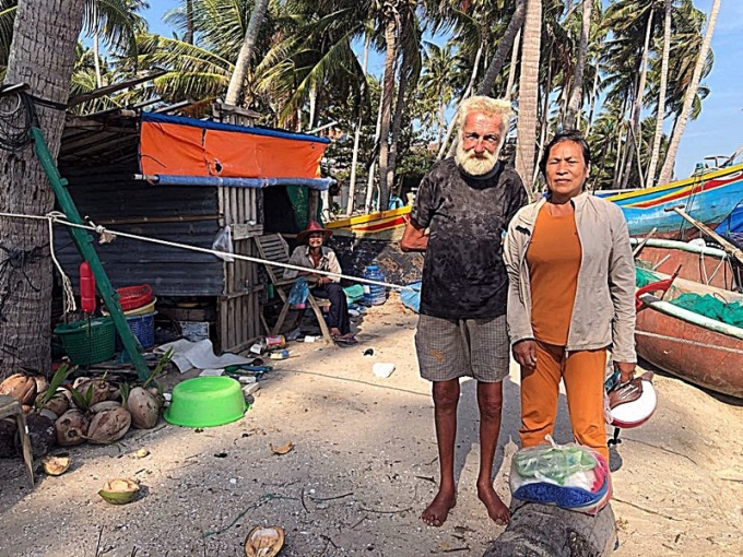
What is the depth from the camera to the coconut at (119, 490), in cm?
301.6
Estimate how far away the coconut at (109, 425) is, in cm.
375.6
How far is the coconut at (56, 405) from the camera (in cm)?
390.4
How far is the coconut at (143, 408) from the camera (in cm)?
402.0
